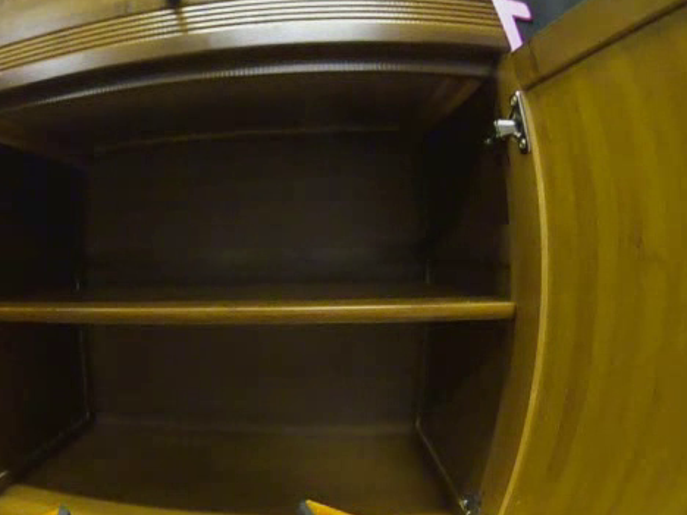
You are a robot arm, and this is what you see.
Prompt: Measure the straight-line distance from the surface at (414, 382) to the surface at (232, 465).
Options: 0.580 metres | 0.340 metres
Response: 0.340 metres

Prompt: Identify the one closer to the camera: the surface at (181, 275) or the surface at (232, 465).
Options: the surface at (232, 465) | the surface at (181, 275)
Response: the surface at (232, 465)

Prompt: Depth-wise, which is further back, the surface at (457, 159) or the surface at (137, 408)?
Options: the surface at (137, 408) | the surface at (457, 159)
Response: the surface at (137, 408)

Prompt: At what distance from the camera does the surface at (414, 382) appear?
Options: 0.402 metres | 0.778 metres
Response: 0.778 metres

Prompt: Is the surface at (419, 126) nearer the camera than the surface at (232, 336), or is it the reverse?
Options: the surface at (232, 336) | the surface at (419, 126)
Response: the surface at (419, 126)

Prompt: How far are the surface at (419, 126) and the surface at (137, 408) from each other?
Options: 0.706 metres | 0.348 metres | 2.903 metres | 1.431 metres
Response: 0.706 metres

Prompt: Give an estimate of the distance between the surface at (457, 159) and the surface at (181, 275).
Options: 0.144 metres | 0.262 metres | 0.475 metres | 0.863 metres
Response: 0.475 metres

